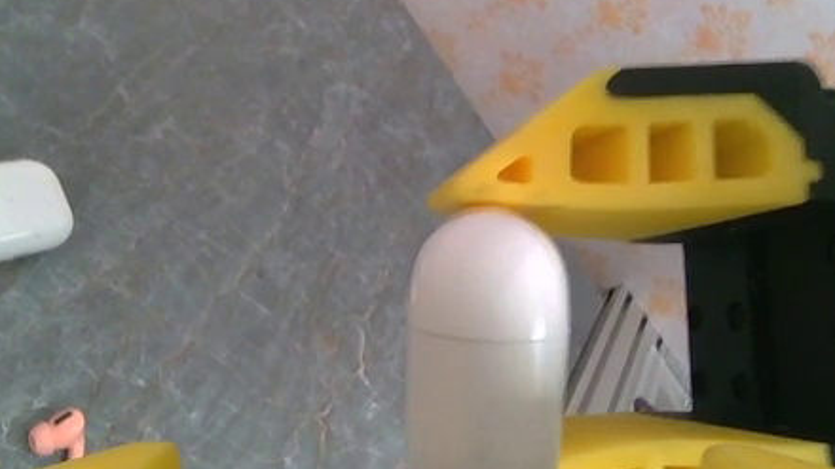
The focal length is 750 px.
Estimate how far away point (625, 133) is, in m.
0.13
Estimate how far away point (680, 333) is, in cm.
79.8
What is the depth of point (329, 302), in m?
0.47
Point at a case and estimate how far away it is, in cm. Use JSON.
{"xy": [486, 373], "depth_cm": 9.1}
